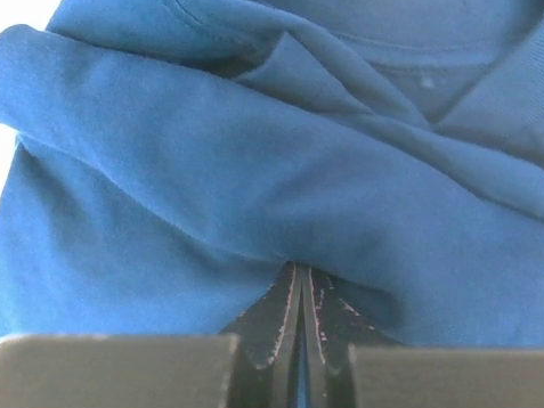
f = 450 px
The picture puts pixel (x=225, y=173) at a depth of 13.4 centimetres.
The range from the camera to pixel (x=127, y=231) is 15.7 centimetres.
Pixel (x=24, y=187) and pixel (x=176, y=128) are 6.7 centimetres apart.
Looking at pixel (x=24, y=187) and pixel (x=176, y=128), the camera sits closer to pixel (x=176, y=128).
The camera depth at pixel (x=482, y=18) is 13.3 centimetres.
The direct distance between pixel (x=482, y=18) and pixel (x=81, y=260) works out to 15.4 centimetres.
